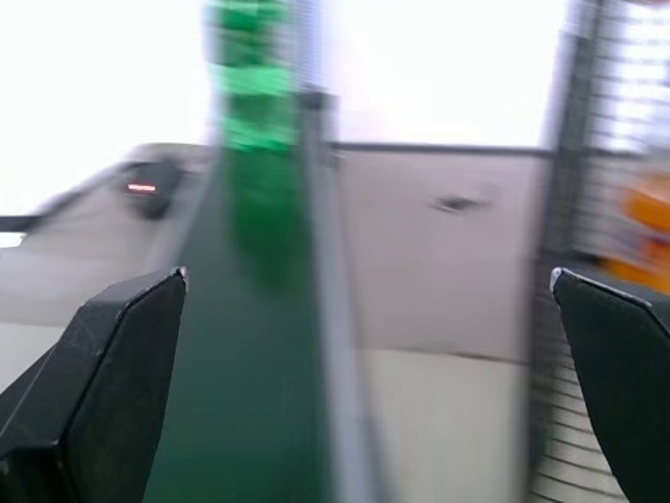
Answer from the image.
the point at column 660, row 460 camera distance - 7.2 centimeters
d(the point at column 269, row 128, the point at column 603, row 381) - 43.0 centimeters
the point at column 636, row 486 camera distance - 7.7 centimeters
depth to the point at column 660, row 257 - 24.4 centimeters
